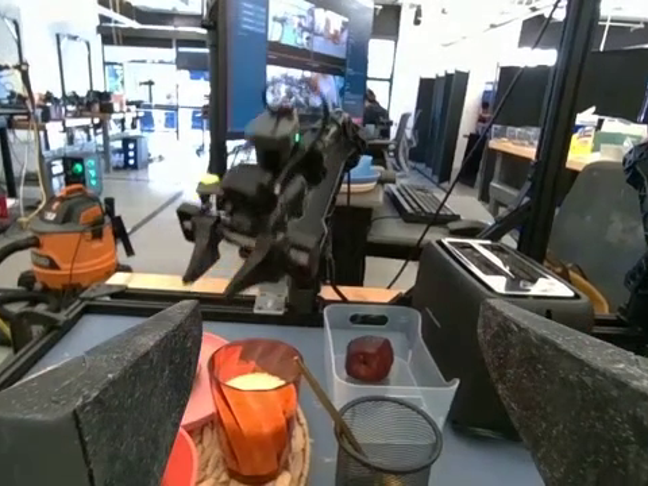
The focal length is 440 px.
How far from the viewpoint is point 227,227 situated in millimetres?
514

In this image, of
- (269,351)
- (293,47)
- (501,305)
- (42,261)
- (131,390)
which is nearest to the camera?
(131,390)

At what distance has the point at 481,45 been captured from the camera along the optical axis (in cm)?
511.6

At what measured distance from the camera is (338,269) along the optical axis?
1.082 metres

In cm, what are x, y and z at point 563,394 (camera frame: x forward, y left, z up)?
(7.8, -4.2, -2.7)

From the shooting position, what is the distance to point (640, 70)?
10.532 feet

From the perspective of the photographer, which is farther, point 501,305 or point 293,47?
point 293,47

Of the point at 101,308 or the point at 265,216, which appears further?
the point at 101,308

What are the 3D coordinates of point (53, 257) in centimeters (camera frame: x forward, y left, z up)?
(240.5, 155.0, -8.1)

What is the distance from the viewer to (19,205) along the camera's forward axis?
3.507m

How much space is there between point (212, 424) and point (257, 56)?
2.629 feet

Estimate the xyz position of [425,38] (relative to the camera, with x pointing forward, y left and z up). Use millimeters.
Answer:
(5095, -1167, 2358)

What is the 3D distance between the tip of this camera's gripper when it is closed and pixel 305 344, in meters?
0.577

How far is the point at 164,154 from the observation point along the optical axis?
5.147 metres

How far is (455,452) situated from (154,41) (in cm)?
548.8

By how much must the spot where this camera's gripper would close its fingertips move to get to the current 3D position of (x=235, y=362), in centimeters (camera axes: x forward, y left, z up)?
(32.2, 9.3, -9.9)

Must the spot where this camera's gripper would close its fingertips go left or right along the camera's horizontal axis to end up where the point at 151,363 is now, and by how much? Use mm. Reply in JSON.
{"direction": "left", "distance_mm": 36}

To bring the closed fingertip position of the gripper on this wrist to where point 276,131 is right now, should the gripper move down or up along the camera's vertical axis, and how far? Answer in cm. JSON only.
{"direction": "up", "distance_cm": 14.7}

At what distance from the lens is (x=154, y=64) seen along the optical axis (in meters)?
4.849

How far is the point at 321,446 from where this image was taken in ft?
1.553

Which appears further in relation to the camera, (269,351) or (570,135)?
(570,135)

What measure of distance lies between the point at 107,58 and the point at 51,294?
3.455 meters

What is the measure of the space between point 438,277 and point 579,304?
163 mm

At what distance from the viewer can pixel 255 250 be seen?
1.588ft

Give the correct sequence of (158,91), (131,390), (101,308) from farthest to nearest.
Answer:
(158,91)
(101,308)
(131,390)

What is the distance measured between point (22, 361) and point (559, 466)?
64.4 cm

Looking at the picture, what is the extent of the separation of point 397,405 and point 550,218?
446 millimetres
